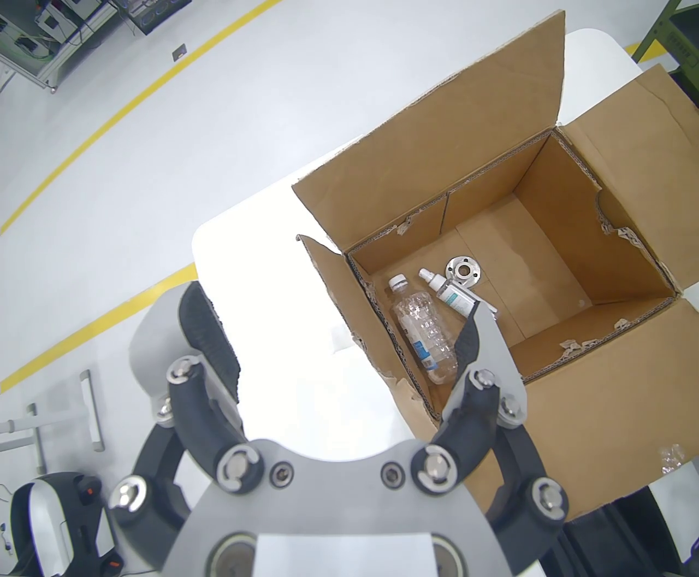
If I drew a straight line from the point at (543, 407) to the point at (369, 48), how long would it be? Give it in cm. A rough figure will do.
approximately 170cm
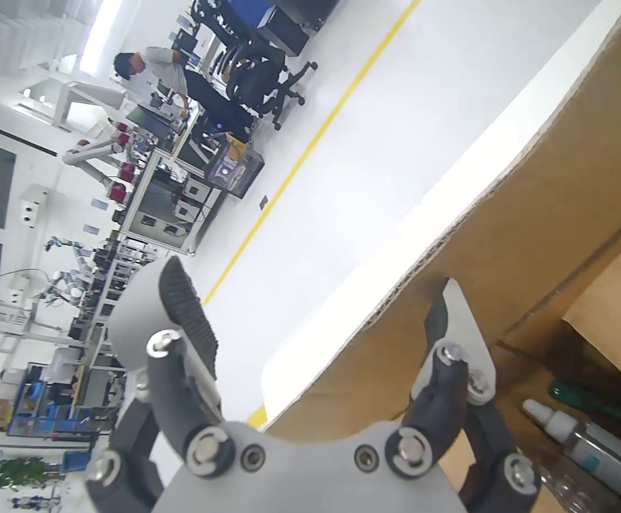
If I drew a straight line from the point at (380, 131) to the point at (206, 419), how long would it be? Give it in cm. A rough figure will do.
approximately 173cm
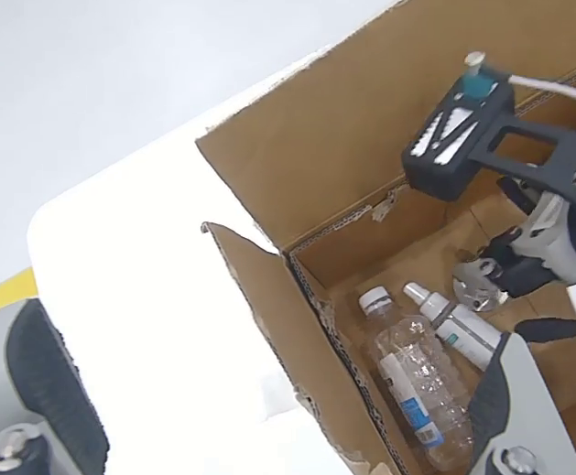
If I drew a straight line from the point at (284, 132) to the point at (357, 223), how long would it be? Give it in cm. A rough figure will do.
approximately 12cm
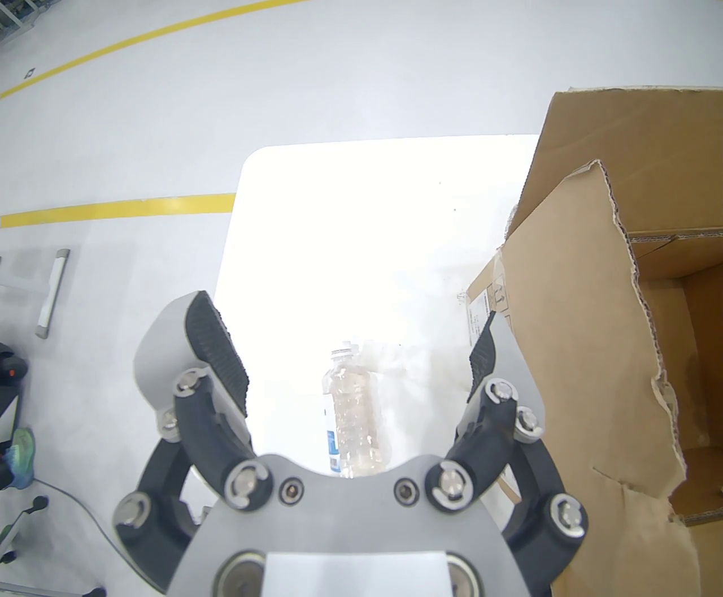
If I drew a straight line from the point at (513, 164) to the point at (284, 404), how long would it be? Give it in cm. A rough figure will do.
approximately 52cm
